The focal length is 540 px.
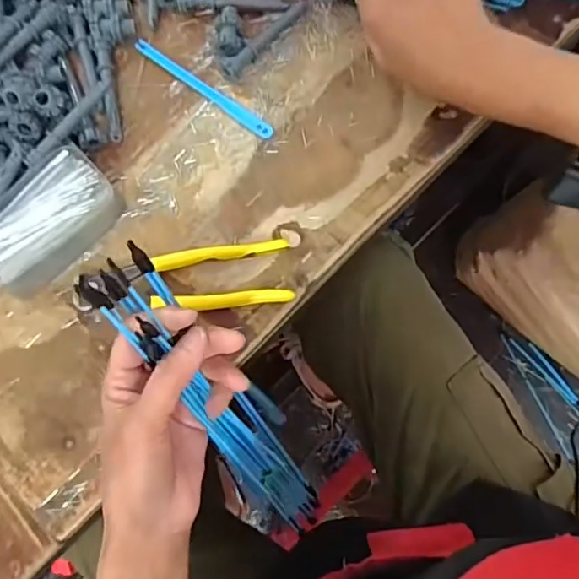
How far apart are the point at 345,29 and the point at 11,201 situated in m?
0.311

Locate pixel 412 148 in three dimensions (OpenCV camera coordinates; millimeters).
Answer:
(99, -115, 436)

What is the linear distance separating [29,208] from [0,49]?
14.4cm

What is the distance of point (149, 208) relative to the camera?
1.424 ft

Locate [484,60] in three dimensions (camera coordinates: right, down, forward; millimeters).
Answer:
(127, -150, 353)

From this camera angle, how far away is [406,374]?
1.590ft

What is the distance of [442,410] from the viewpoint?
18.99 inches

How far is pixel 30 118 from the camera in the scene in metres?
0.432

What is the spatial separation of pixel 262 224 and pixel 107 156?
0.147 meters

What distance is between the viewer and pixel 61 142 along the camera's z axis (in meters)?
0.425

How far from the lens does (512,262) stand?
87.7cm

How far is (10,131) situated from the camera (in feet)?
1.433

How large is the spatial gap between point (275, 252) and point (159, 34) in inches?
9.00

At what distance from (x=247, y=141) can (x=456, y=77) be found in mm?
169

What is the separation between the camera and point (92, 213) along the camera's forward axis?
0.405 metres

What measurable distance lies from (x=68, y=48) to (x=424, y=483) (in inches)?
19.77

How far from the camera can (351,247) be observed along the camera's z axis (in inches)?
16.52

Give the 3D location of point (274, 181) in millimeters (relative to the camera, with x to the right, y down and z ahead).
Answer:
(-12, -89, 437)
